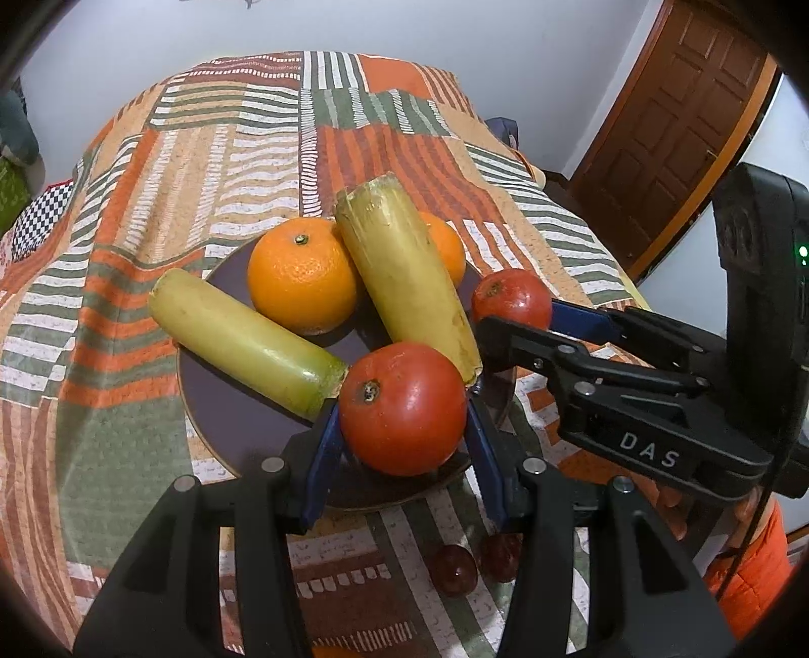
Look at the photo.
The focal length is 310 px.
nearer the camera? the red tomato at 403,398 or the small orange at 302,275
The red tomato sits closer.
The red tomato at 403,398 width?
That'd be about 4.4 cm.
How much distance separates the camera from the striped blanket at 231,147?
Around 25.5 cm.
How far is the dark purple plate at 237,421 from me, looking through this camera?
Around 13.0 cm.
